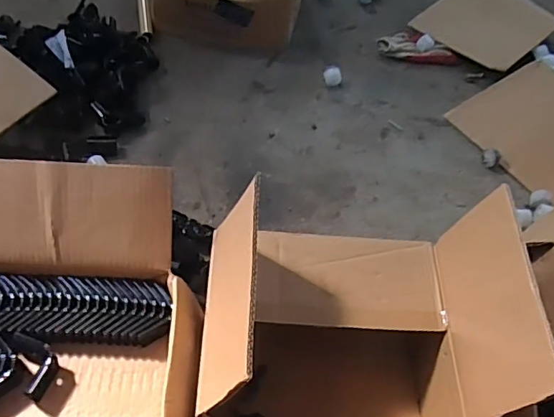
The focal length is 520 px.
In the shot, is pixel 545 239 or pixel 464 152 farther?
pixel 464 152

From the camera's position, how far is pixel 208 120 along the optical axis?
1.067 m

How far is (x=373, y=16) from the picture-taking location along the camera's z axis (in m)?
1.333

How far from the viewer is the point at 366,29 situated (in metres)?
1.300

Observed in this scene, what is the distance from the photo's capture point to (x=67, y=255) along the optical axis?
66.3 centimetres

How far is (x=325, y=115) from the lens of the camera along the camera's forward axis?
44.01 inches

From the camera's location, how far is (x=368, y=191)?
99.0 cm

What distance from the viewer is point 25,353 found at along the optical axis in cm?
61.5

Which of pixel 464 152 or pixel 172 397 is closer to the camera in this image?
pixel 172 397

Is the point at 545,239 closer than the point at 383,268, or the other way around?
the point at 383,268

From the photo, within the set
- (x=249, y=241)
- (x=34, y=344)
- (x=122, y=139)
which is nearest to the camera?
(x=249, y=241)

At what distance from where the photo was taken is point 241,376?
1.543 ft

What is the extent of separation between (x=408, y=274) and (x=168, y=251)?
1.074 feet

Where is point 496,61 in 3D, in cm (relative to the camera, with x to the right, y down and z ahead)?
(46.7, -30.5, 121.1)

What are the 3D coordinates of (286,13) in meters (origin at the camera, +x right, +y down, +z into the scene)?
(0.015, -0.404, 1.180)

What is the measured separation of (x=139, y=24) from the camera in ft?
3.995

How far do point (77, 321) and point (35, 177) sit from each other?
0.193m

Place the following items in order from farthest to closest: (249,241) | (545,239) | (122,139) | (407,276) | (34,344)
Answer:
1. (122,139)
2. (545,239)
3. (407,276)
4. (34,344)
5. (249,241)

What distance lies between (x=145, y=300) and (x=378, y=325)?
0.312m

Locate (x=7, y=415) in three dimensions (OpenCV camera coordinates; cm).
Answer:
(-32.9, 25.1, 57.7)

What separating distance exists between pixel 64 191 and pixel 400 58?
861mm

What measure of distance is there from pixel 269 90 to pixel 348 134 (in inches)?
7.76

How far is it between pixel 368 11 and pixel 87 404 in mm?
1118
